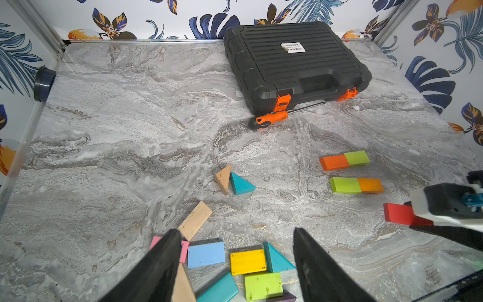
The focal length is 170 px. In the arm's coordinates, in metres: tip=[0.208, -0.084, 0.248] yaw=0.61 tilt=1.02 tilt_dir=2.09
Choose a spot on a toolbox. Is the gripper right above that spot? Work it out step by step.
Toolbox: at (295, 68)
Going straight down, the gripper lands at: (219, 246)
Gap right in the image ≈ 0.176 m
Gap up in the image ≈ 0.380 m
Image right, in the arm's axes = (cos(yaw), sin(yaw)) = (cos(0.61), sin(0.61)) = (0.820, 0.573)
Image up, in the arm's axes = (-sin(yaw), cos(yaw)) = (-0.573, 0.820)
Move = gap right × image right + gap up × image up = 0.176 × (0.820, 0.573) + 0.380 × (-0.573, 0.820) = (-0.073, 0.412) m
New position = tip + move = (0.208, -0.084) + (-0.073, 0.412) = (0.135, 0.328) m
Length of the move = √((-0.073)² + 0.412²) = 0.418 m
Lined up (within 0.02 m)? 0.418 ≥ 0.02, so no
